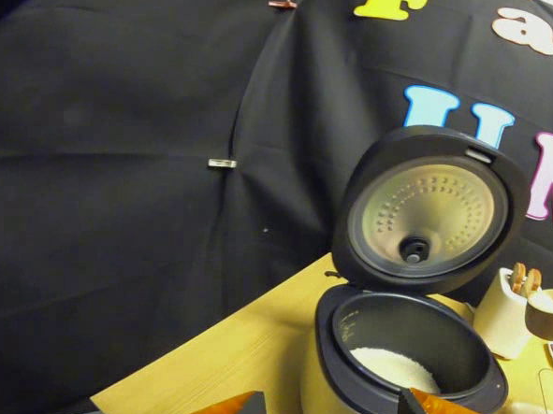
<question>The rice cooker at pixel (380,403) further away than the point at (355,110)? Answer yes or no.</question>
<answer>No</answer>
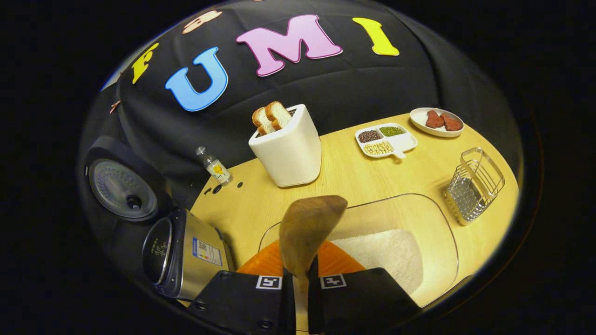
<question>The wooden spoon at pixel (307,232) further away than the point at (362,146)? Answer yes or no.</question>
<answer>No</answer>
